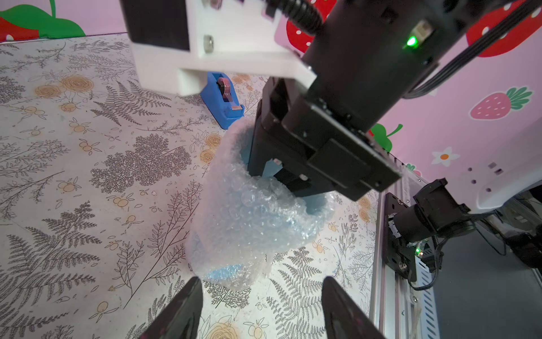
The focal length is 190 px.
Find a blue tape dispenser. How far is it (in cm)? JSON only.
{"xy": [223, 100], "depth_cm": 37.3}
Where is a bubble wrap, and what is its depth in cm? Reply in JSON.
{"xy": [243, 222], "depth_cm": 12.7}
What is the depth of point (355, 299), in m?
0.29
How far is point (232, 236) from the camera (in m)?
0.14
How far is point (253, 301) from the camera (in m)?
0.24
